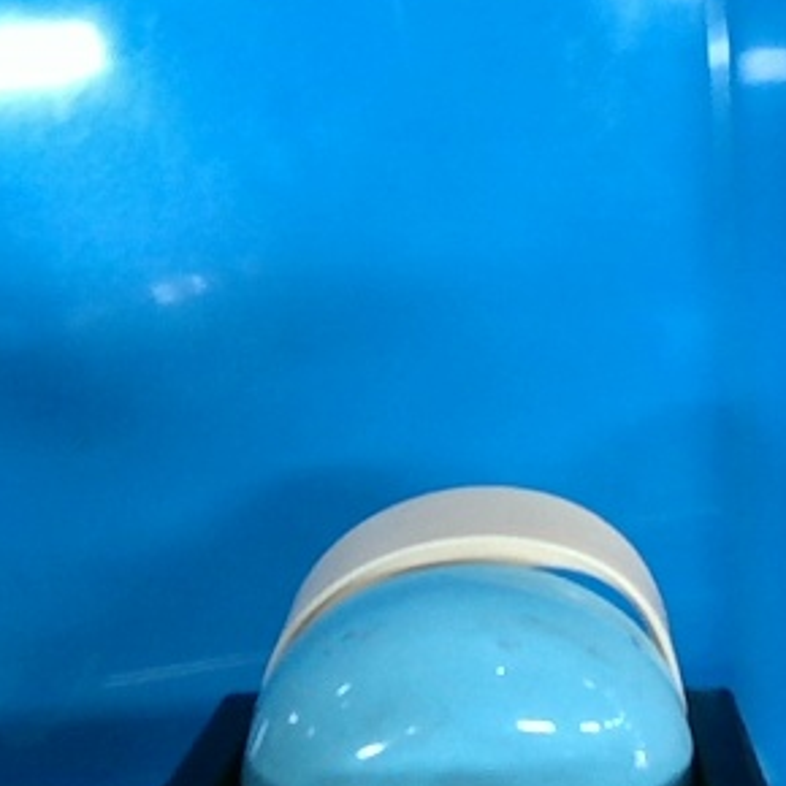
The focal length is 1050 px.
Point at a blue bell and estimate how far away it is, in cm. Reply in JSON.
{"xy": [467, 781], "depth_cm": 11.4}
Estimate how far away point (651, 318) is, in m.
0.204
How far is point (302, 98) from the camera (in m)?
0.196
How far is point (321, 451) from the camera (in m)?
0.212
